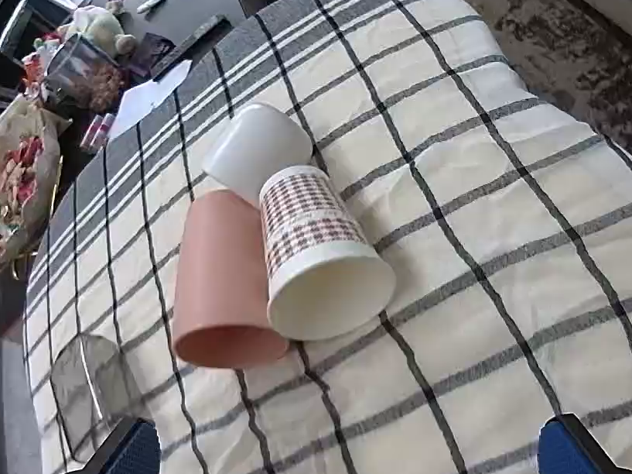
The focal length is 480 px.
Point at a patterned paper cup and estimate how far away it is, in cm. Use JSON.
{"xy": [330, 283], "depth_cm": 25.4}
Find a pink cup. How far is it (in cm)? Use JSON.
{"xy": [223, 262], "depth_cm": 27.9}
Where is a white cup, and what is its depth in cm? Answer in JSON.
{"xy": [261, 139], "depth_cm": 30.4}
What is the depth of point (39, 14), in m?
2.265
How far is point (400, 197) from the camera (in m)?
0.306
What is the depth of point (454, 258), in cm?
27.6
